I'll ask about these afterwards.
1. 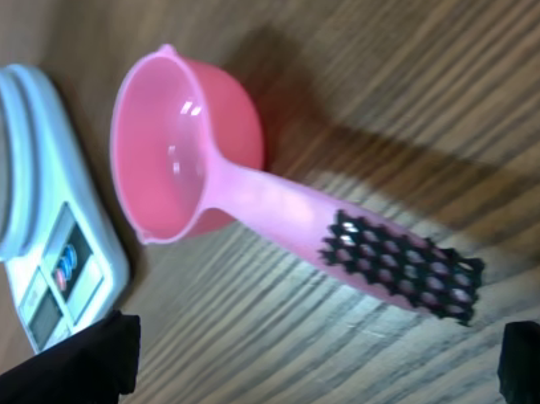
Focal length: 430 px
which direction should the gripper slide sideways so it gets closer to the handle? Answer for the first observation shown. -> Right.
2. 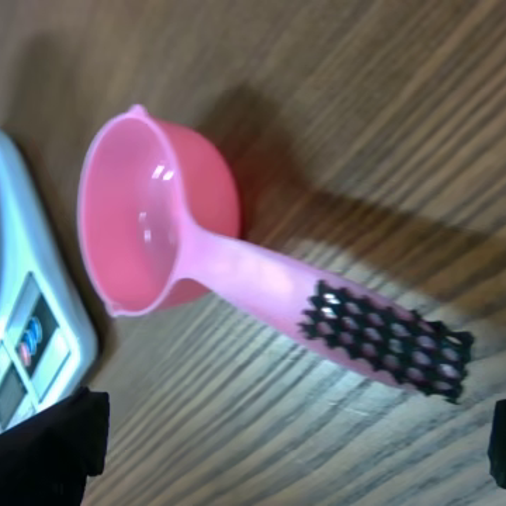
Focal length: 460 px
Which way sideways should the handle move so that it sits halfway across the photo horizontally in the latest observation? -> Left.
